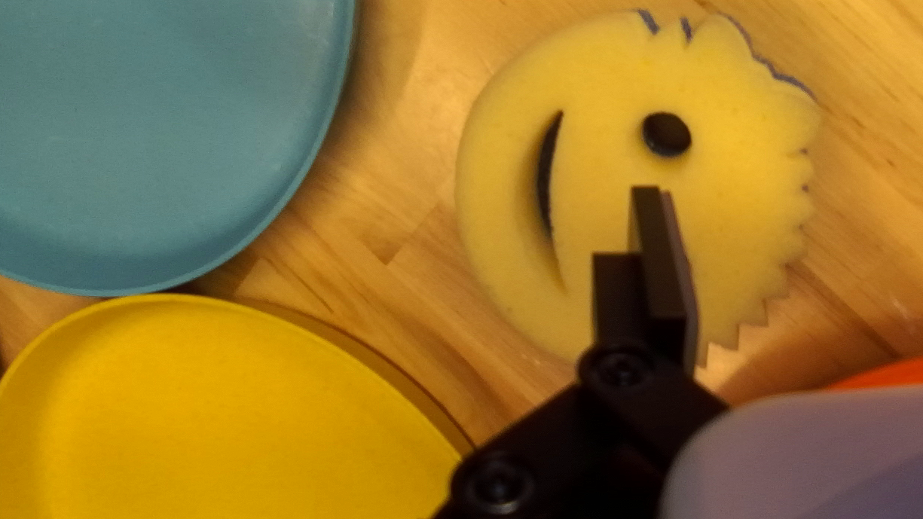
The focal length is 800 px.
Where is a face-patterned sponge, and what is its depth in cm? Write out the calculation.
Position in the image: (523, 158)
Edge pixels: (456, 180), (808, 194)
Size in the image = √((808 − 456)² + (194 − 180)²) = 352 px
Physical size ≈ 9.8 cm
Distance from the camera = focal length × physical size / size in the image = 800 × 9.8 / 352 = 22.3 cm
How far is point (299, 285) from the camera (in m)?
0.302
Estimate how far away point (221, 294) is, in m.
0.311
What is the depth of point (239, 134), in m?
0.285
